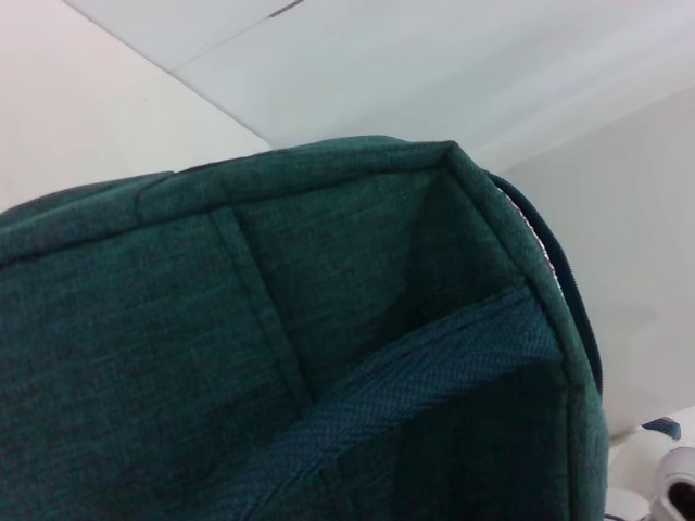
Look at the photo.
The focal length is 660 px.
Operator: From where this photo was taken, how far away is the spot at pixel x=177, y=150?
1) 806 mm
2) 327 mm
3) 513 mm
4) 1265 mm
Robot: 3) 513 mm
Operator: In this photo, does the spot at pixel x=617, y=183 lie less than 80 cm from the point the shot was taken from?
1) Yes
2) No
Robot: 2) No
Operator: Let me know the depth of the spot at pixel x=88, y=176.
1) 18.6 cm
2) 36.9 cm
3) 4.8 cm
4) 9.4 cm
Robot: 2) 36.9 cm
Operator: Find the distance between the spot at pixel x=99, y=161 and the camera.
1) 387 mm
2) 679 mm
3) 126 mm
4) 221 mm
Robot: 1) 387 mm
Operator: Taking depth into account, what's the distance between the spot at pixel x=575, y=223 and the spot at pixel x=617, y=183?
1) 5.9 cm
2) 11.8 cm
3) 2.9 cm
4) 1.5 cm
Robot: 2) 11.8 cm
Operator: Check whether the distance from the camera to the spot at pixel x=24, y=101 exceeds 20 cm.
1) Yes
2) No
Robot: 1) Yes
